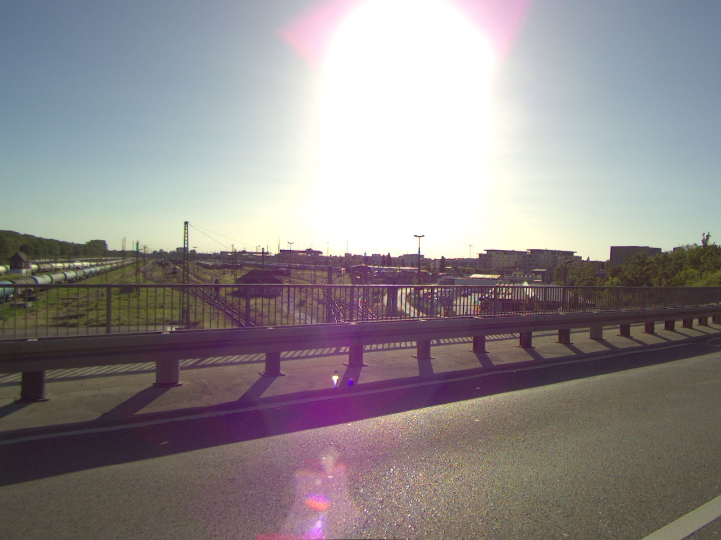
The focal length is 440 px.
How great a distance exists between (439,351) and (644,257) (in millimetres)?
85687

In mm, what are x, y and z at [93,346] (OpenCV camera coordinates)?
(-2903, 801, 4841)

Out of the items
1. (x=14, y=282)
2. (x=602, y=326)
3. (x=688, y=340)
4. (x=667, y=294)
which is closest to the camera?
(x=14, y=282)

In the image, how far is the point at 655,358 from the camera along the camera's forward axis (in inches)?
328

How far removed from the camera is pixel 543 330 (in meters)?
10.5

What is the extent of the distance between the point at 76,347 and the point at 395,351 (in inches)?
180

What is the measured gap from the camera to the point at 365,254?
229 ft

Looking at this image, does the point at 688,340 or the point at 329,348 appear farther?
the point at 688,340

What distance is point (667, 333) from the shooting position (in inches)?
449

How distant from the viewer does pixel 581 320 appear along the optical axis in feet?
31.2

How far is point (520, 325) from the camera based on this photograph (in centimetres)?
840

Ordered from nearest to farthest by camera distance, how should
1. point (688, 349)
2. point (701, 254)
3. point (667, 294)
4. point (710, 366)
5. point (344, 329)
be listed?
point (344, 329) → point (710, 366) → point (688, 349) → point (667, 294) → point (701, 254)

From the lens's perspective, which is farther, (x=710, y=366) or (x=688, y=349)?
(x=688, y=349)

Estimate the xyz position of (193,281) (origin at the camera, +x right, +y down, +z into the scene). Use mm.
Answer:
(-3045, 196, 8126)

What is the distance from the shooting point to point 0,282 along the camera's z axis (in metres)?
6.71

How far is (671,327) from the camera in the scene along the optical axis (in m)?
12.3

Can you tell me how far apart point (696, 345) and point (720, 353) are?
1086 mm

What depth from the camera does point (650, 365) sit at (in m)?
7.56

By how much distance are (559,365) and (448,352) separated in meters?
1.86

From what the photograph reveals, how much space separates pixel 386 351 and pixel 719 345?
8.38 m

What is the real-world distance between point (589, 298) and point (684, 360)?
24.6 feet

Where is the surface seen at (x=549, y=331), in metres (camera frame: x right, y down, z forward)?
(4.52, 1.41, 10.53)

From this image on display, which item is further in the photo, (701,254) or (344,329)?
(701,254)
